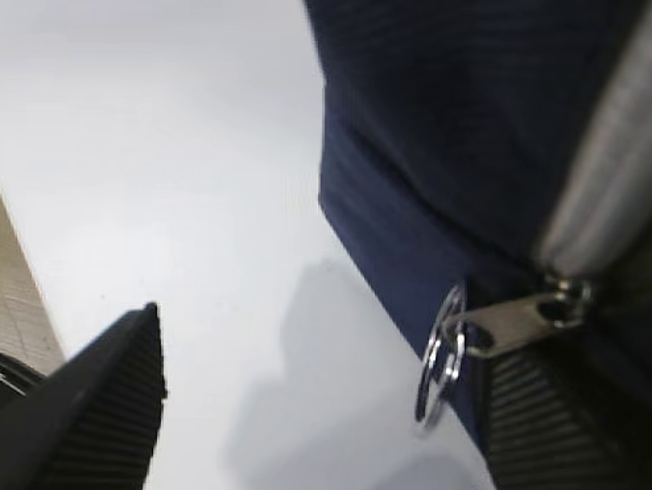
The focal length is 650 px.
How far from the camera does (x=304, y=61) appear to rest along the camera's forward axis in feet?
0.72

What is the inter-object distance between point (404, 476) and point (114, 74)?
0.16 meters

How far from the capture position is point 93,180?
0.20 metres

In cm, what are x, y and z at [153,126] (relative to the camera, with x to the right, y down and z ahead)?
(-5.6, -3.9, 21.0)

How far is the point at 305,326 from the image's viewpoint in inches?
7.34

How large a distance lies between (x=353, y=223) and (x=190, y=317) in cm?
6.3

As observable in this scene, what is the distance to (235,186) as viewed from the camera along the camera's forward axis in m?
0.20

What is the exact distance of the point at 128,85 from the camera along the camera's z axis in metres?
0.22

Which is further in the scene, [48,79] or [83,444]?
[48,79]

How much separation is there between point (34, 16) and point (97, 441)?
187mm

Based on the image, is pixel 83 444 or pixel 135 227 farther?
pixel 135 227

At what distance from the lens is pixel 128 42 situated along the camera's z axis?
222 millimetres

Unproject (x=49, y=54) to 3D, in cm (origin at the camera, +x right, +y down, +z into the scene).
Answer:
(-9.4, -6.5, 22.0)

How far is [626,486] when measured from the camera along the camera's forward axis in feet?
0.23

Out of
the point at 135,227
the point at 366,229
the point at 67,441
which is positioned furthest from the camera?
the point at 135,227

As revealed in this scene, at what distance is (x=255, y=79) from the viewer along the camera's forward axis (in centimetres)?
21.8

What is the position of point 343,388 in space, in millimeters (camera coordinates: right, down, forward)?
(5, 39, 181)

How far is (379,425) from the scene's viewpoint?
6.99 inches

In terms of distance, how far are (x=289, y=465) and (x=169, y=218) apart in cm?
8.0

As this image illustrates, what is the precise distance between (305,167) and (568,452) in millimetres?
136

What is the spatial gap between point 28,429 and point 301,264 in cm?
11.9

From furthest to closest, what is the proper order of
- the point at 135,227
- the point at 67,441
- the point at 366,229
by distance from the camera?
the point at 135,227, the point at 366,229, the point at 67,441

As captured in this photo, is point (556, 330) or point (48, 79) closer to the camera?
point (556, 330)
